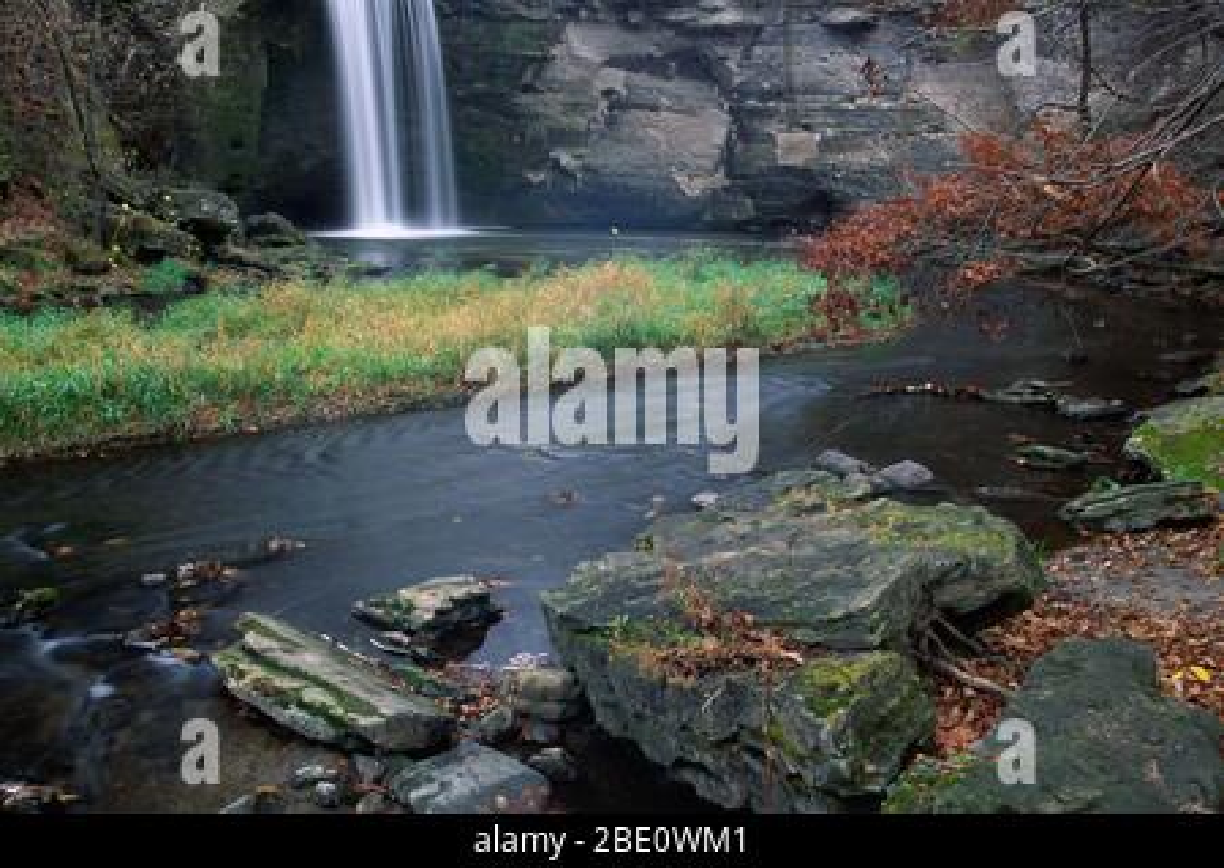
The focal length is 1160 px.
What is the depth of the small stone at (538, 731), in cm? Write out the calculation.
Edges: (521, 729), (560, 736)
True span ≈ 21.6 cm
Span in the image = sqrt((560 - 521)^2 + (736 - 729)^2) = 40 px
Distance = focal length * true span / span in the image = 1160 * 21.6 / 40 = 626.4 cm
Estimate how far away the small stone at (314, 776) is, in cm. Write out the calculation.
Edges: (290, 777), (338, 772)
True span ≈ 24.1 cm
Span in the image = sqrt((338 - 290)^2 + (777 - 772)^2) = 48 px
Distance = focal length * true span / span in the image = 1160 * 24.1 / 48 = 582.4 cm
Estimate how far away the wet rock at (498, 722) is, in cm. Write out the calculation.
Edges: (479, 739), (515, 712)
True span ≈ 24.5 cm
Span in the image = sqrt((515 - 479)^2 + (739 - 712)^2) = 45 px
Distance = focal length * true span / span in the image = 1160 * 24.5 / 45 = 631.6 cm
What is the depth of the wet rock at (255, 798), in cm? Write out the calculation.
Edges: (219, 808), (284, 804)
True span ≈ 30.9 cm
Span in the image = sqrt((284 - 219)^2 + (808 - 804)^2) = 65 px
Distance = focal length * true span / span in the image = 1160 * 30.9 / 65 = 551.4 cm
